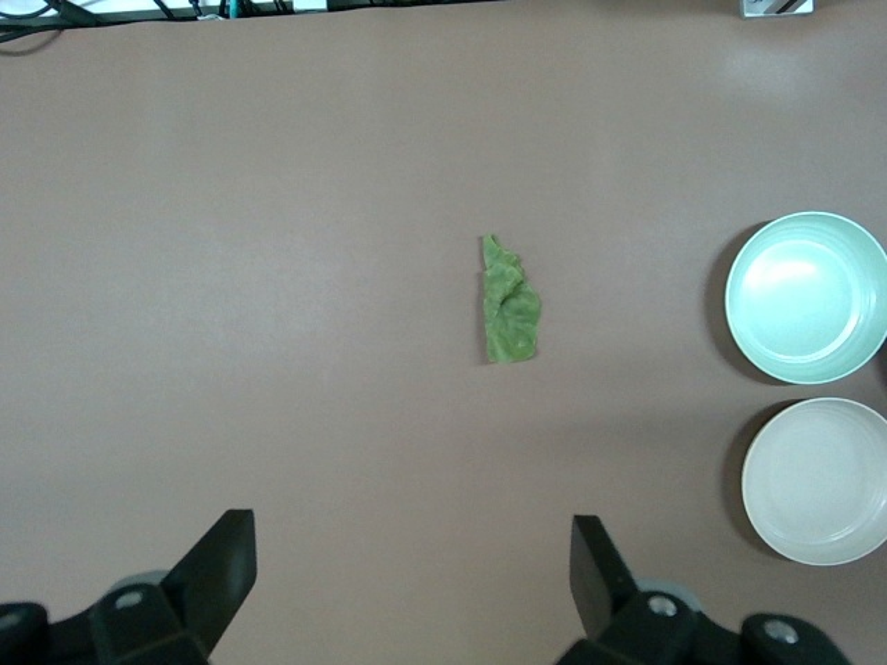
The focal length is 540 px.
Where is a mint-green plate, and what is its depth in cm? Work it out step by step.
Location: (805, 301)
Edge pixels: (805, 212), (805, 383)
Size in the image = 383 - 212 = 171 px
True size ≈ 19.7 cm
Distance = focal length × true size / size in the image = 540 × 19.7 / 171 = 62.2 cm
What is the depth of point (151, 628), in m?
0.097
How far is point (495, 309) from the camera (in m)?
0.612
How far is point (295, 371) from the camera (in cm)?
63.1
